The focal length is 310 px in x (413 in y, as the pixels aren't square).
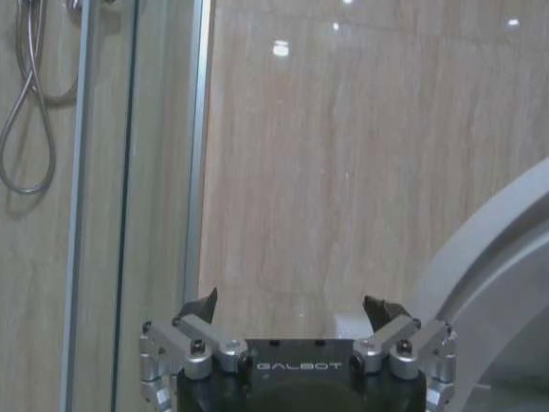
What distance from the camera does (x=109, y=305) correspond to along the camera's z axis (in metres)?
0.431

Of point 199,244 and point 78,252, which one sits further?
point 199,244

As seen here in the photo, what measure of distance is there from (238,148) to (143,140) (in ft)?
1.189

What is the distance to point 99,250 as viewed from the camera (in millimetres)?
423

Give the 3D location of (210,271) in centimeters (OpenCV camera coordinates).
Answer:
(-17.8, 13.4, 84.0)

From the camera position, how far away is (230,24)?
86.5cm

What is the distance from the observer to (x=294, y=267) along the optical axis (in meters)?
0.865

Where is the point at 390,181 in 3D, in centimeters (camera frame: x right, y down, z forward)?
(32.6, -5.2, 87.1)

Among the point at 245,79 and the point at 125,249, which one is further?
the point at 245,79

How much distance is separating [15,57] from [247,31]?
1.974 feet

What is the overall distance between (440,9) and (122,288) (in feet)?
3.159

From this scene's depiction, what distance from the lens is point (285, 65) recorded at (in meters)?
0.872

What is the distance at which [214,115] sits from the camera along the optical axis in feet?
2.813

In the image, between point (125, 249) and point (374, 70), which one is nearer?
point (125, 249)

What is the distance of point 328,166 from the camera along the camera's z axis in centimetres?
87.6

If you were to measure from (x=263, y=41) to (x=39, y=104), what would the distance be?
60.0 centimetres

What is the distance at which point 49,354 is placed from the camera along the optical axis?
31.54 inches

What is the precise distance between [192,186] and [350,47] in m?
0.529

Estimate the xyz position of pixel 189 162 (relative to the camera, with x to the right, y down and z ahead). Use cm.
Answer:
(-22.2, -8.4, 79.5)

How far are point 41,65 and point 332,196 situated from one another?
32.01 inches

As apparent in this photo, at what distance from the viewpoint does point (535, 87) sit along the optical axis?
84.6 centimetres
